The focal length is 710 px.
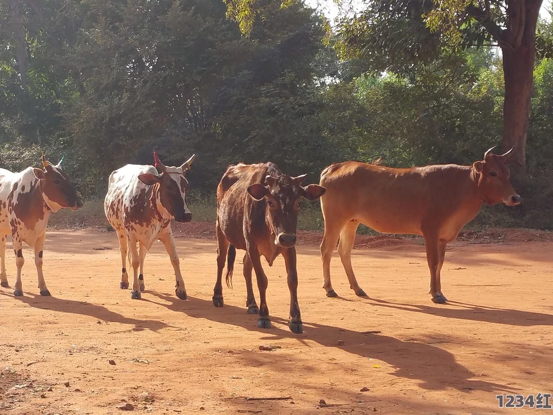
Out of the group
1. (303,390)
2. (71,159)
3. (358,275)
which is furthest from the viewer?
(71,159)

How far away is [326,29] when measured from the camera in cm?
1578

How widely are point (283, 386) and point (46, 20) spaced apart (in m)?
34.0

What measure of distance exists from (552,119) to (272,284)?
16.1 meters

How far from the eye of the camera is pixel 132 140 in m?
26.0

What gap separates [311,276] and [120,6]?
19.1 m

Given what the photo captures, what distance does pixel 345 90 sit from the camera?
2584 cm

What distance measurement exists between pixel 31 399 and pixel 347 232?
244 inches

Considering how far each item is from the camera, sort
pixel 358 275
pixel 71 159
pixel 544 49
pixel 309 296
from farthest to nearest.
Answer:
1. pixel 71 159
2. pixel 544 49
3. pixel 358 275
4. pixel 309 296

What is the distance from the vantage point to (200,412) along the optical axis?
15.1 ft

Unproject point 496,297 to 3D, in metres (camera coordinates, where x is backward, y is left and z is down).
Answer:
(-9.34, -2.87, 1.17)

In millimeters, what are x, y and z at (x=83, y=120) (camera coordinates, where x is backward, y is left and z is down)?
(-26195, 7228, -3244)

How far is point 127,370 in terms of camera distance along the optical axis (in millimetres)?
5629

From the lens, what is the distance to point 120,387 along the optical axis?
17.0 ft

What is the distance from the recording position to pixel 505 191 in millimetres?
9427

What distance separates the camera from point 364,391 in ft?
16.8

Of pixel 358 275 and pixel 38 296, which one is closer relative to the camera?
pixel 38 296

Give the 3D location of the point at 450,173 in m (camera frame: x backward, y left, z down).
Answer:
(-9.62, -2.34, -0.45)

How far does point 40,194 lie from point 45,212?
0.27 metres

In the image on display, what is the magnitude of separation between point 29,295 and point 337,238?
4312 millimetres

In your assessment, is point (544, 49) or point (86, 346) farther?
point (544, 49)

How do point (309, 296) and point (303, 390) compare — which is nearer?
point (303, 390)

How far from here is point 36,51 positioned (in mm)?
37652
